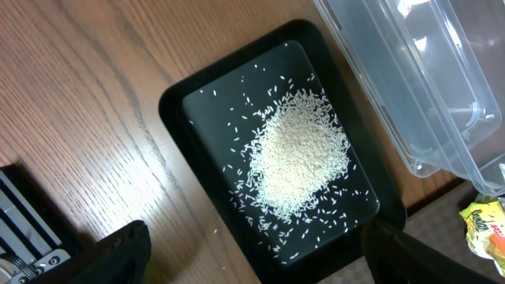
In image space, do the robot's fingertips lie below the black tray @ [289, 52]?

yes

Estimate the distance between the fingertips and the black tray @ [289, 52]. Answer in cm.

25.1

